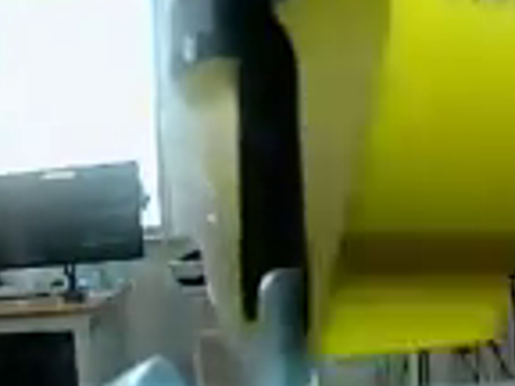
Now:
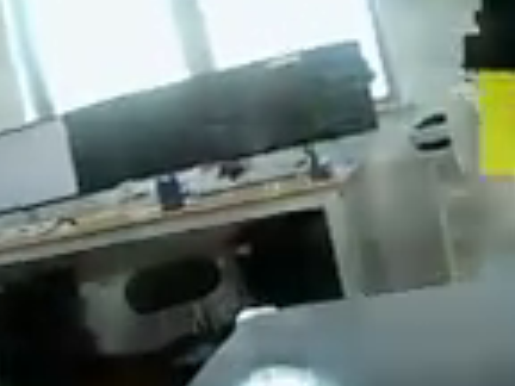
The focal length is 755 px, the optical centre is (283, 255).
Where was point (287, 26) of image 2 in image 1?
[69, 142]
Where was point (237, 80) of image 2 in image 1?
[11, 187]
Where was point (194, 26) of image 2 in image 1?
out of view
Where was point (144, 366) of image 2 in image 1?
out of view
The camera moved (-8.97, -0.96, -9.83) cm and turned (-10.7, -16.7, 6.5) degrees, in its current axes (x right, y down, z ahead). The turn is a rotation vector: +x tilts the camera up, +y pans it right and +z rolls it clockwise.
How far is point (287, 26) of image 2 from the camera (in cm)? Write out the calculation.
Same point in image 1: (69, 142)
Lens distortion: too large to triangulate
Estimated depth: about 290.5 cm
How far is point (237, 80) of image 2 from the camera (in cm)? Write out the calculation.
Same point in image 1: (11, 187)
Lens distortion: too large to triangulate
Estimated depth: about 256.5 cm
